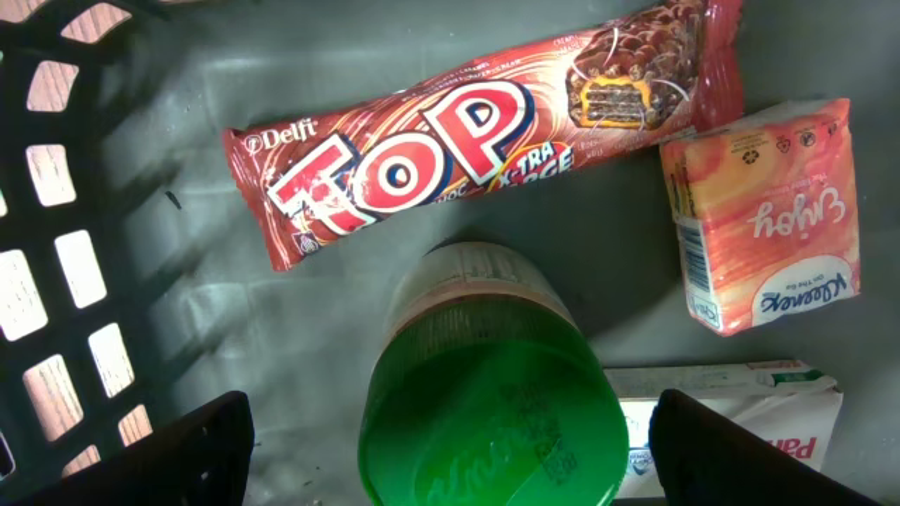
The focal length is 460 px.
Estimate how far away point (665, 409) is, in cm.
9.7
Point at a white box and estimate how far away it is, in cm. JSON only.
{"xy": [776, 398], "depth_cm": 18.0}
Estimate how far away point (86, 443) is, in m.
0.155
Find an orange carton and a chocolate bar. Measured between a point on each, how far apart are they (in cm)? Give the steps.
Orange carton: pixel (761, 183), depth ≈ 14.8 cm
Chocolate bar: pixel (633, 70), depth ≈ 15.0 cm
Difference in the image plane ≈ 5.6 cm
Depth difference = 15.0 − 14.8 = 0.2 cm
Total distance = √(difference in the image plane² + depth difference²) = √(5.6² + 0.2²) = 5.6 cm
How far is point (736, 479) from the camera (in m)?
0.074
